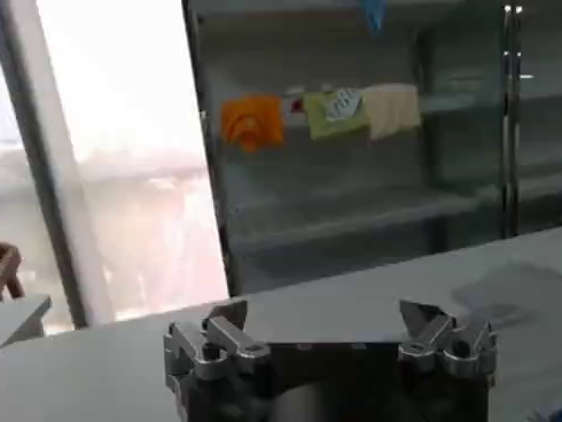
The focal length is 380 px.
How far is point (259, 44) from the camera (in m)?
1.473
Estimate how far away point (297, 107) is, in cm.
123.4
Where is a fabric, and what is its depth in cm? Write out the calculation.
Position in the image: (390, 99)
Endpoints: (387, 84), (397, 132)
Size in pixels = √((397 - 387)² + (132 - 84)²) = 49 px
True size ≈ 15.9 cm
Distance = focal length · true size / size in pixels = 380 · 15.9 / 49 = 123.3 cm
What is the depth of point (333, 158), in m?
1.603
